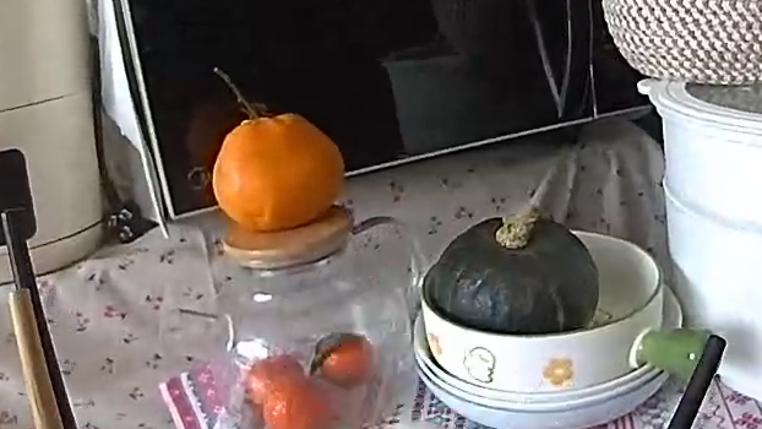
Suppose the left side of the image were blacked out. Would the green squash be hidden? no
Of the right or left border of the picture, which does the green squash sit away from? left
